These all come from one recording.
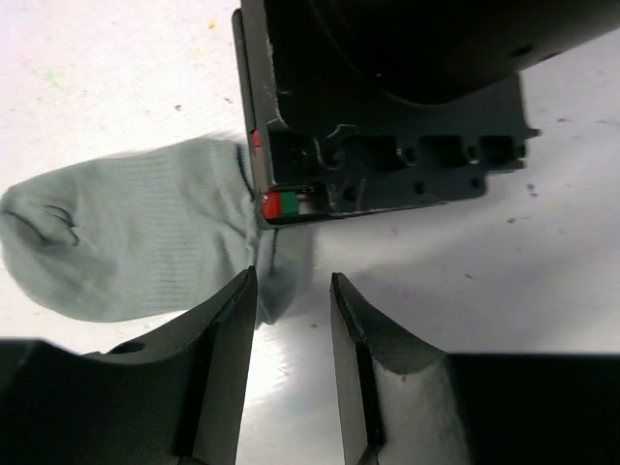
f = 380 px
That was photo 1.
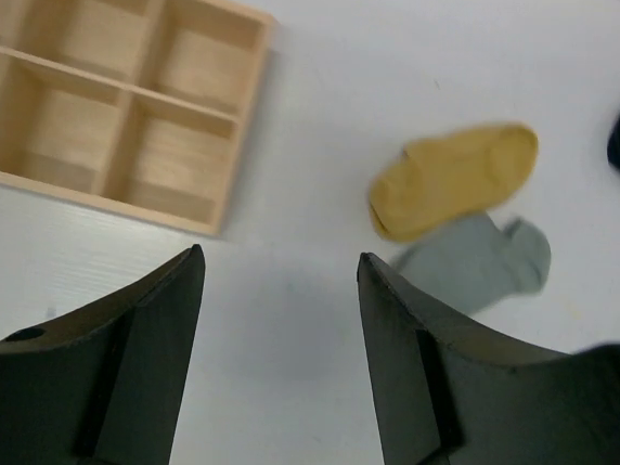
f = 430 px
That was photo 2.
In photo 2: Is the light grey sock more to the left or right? Right
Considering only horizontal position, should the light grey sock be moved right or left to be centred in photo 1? Right
